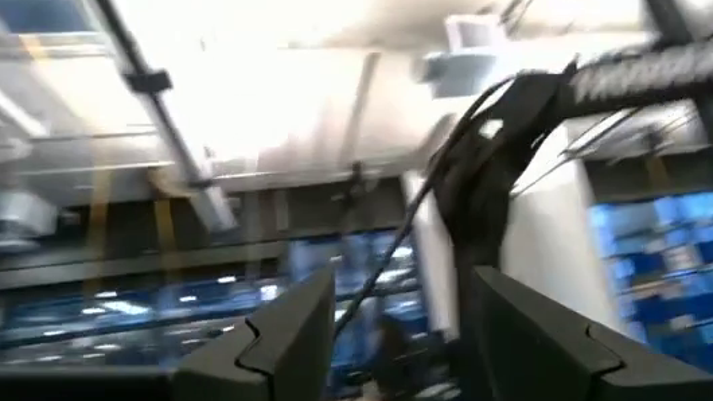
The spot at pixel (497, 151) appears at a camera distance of 0.35 meters.
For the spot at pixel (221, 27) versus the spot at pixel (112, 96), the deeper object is the spot at pixel (112, 96).
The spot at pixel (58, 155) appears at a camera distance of 3.69 meters.
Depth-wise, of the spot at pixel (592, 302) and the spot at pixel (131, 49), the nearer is the spot at pixel (131, 49).
